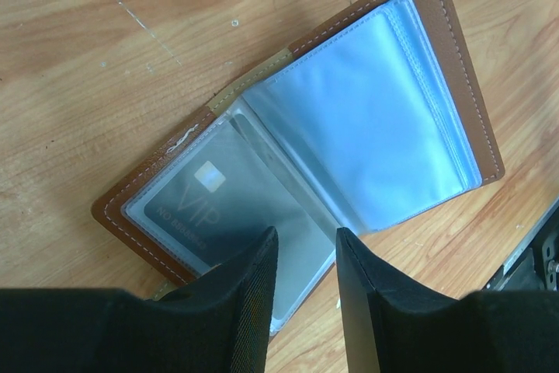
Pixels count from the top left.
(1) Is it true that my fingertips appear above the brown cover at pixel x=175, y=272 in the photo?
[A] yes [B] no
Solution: A
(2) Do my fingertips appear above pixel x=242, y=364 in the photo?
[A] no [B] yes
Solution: B
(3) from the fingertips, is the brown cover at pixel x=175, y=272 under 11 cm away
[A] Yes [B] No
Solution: A
